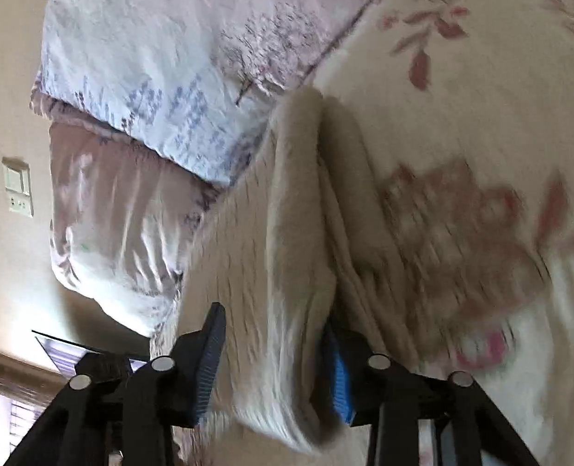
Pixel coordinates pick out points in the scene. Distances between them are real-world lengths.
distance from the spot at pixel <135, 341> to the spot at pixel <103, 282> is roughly 0.627 m
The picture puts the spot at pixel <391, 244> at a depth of 0.138 m.
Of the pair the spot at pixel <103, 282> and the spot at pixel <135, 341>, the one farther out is the spot at pixel <135, 341>.
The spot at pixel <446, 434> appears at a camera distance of 0.054 m.
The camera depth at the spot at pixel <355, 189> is 0.160 m.
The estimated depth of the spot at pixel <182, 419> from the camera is 0.061 m.
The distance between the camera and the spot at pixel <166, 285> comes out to 0.509 m.
